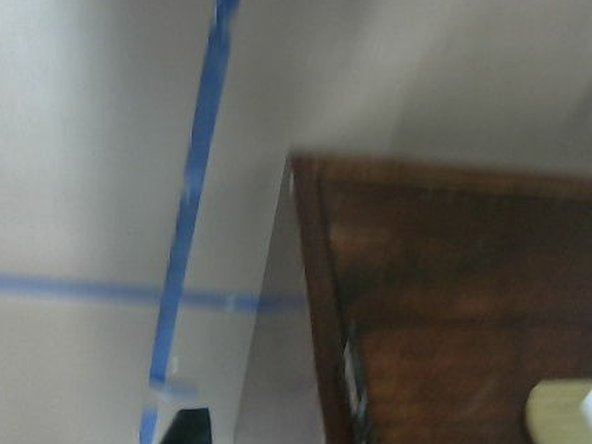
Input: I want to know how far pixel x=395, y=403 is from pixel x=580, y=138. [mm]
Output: Best guess: 195 mm.
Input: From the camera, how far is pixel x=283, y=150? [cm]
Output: Looks like 31.6 cm.
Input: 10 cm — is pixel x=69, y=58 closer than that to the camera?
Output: No.
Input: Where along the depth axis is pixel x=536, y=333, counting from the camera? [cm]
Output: 23.8 cm from the camera.
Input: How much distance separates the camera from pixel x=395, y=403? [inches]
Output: Close to 8.2 in.
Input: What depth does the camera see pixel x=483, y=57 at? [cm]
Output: Approximately 28.8 cm.
